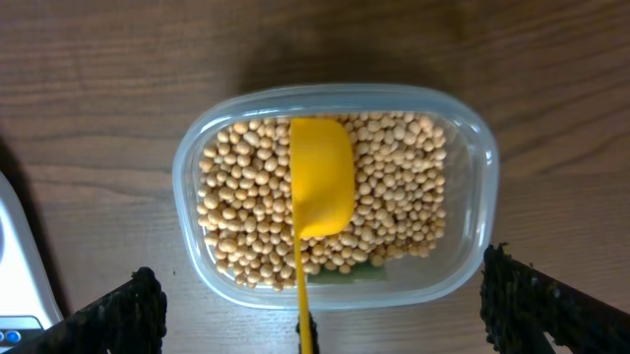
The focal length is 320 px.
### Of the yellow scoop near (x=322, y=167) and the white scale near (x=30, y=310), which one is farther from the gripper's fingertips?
white scale

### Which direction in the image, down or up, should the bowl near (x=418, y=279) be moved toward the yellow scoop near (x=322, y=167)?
up

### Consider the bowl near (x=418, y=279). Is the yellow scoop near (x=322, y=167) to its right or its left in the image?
left

